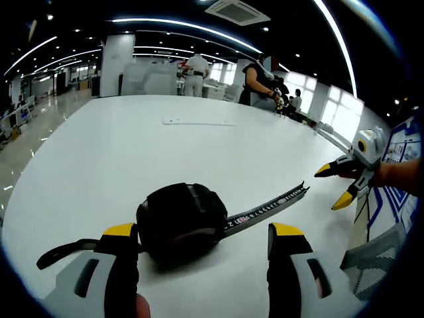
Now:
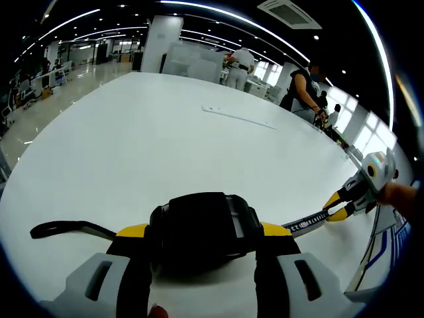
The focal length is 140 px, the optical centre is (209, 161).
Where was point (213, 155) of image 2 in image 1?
[181, 162]
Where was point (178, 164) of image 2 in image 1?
[151, 177]
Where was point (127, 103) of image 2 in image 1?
[94, 131]
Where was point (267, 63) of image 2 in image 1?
[221, 64]
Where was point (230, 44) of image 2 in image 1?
[183, 53]
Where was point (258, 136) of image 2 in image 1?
[220, 135]
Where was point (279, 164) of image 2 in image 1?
[244, 156]
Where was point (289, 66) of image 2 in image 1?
[242, 62]
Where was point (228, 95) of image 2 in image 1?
[187, 103]
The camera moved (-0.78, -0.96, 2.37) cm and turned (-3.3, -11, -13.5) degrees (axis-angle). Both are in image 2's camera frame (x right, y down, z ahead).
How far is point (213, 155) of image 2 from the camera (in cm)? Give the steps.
In image 1: (181, 162)
Lens distortion: small
Corrected for the turn = (181, 162) rotated by (3.3, 11, 13.5) degrees = (209, 151)
Parallax in x = 209 - 213 = -4 px, too small to triangulate
Depth by eye: about 25.8 cm
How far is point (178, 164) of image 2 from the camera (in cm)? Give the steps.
In image 1: (151, 177)
Lens distortion: small
Corrected for the turn = (151, 177) rotated by (3.3, 11, 13.5) degrees = (179, 158)
Parallax in y = 158 - 164 = -6 px, too small to triangulate
Depth by eye: about 21.5 cm
